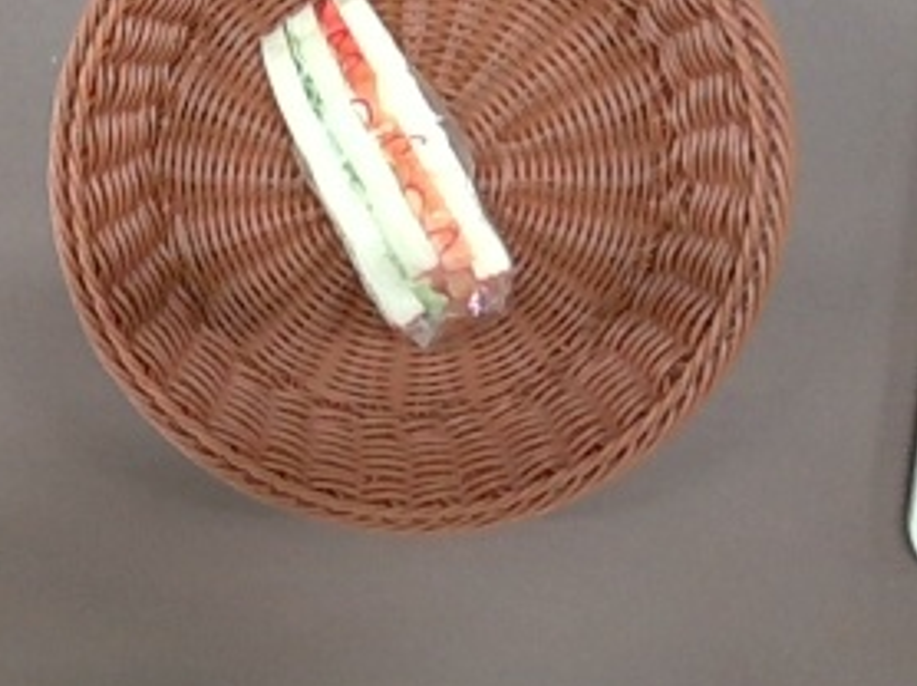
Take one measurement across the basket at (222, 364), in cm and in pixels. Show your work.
True size ~ 29.0 cm
Opposite edges: (51, 161), (793, 161)
Size in the image = 793 - 51 = 742 px
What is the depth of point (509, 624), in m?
0.62
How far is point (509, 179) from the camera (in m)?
0.54
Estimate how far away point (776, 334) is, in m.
0.57
